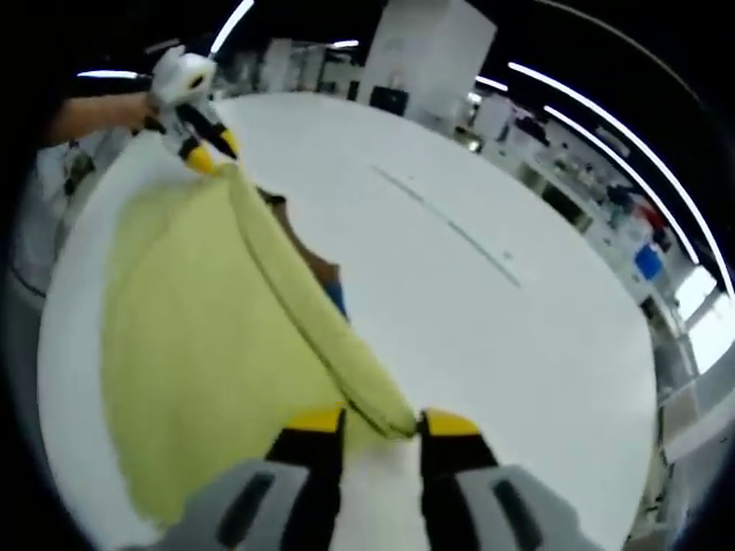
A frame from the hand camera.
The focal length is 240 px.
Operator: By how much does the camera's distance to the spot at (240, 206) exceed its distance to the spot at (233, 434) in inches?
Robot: 4.2 inches
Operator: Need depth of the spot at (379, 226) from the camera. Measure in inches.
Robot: 10.1 inches
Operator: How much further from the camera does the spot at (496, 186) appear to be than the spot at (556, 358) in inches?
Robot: 12.6 inches
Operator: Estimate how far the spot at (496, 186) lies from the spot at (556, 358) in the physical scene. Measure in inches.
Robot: 19.3 inches
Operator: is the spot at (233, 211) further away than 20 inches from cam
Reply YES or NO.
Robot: NO
